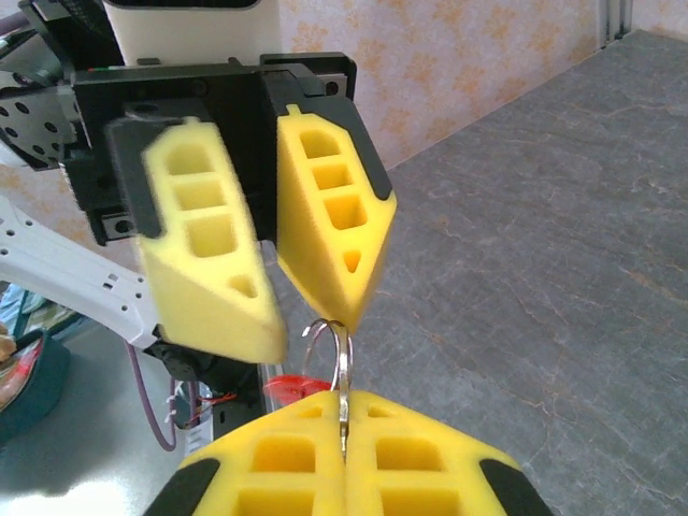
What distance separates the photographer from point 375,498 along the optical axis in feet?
0.186

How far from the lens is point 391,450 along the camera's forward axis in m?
0.073

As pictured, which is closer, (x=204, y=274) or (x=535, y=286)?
(x=204, y=274)

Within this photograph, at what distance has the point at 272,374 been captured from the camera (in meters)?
0.527

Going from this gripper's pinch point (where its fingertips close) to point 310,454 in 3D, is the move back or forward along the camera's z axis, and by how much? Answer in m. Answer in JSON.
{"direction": "back", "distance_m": 0.020}

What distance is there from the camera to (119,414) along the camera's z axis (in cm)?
60.4

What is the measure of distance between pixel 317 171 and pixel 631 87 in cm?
65.7

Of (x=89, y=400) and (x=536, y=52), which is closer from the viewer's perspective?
(x=89, y=400)

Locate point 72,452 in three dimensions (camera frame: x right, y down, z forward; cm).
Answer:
(-39.4, 28.2, 59.4)

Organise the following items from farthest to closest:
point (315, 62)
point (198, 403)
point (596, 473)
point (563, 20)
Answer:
point (563, 20) > point (198, 403) > point (596, 473) > point (315, 62)

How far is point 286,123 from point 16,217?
38.4cm

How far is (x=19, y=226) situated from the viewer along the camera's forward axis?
37.7cm

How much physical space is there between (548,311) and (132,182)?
426mm

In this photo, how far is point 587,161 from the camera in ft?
1.750

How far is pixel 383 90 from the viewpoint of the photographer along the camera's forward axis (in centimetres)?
69.2

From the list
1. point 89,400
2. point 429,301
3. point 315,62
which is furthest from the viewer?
point 89,400

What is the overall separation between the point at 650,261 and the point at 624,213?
0.072 meters

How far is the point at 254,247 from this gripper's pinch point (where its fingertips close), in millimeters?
44

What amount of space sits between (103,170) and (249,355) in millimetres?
81

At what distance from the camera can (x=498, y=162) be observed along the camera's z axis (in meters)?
0.603

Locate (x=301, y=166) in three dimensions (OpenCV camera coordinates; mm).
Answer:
(-13, -24, 114)

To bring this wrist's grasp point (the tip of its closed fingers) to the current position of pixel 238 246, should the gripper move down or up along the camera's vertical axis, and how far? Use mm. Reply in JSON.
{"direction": "up", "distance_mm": 37}

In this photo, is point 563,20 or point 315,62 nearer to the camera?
point 315,62

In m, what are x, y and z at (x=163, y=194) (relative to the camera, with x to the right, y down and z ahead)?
(-0.043, -0.014, 0.098)

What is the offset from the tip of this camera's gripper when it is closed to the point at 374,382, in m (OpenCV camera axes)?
(0.029, 0.105, 0.368)

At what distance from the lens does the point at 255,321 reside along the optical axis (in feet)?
0.299

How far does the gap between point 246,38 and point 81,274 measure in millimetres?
350
